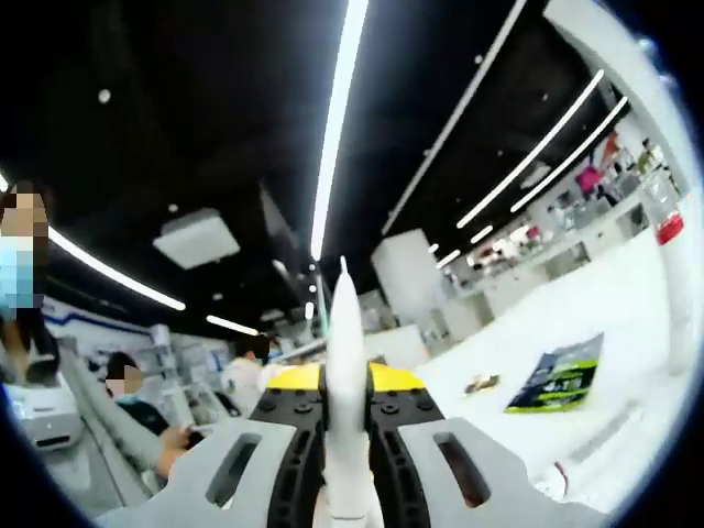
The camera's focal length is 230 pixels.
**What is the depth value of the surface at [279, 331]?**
Somewhere near 5.46 m.

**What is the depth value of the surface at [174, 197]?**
Somewhere near 2.04 m.

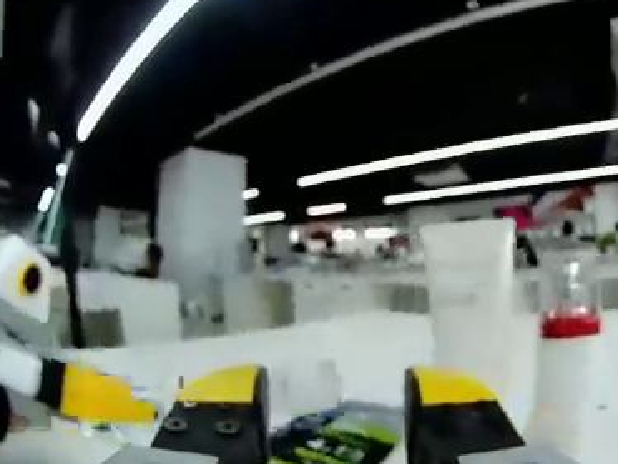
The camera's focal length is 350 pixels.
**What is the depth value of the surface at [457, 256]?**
Somewhere near 0.20 m.

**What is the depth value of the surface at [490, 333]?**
Somewhere near 0.18 m.

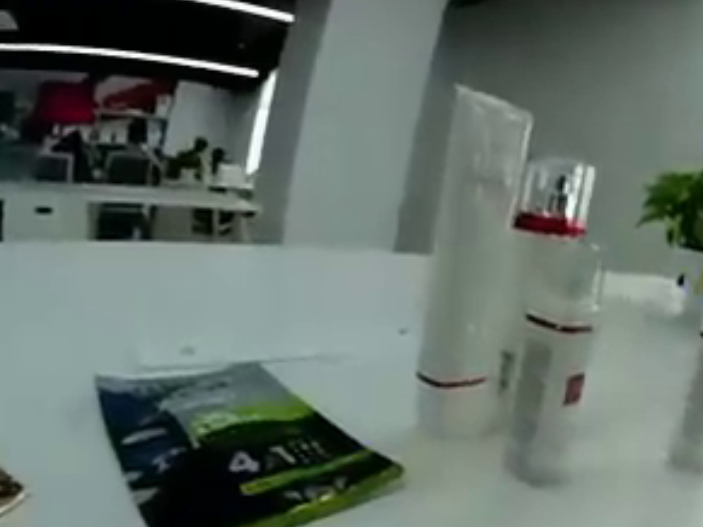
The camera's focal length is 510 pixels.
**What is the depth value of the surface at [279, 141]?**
Somewhere near 2.64 m.

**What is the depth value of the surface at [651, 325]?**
Somewhere near 0.69 m.

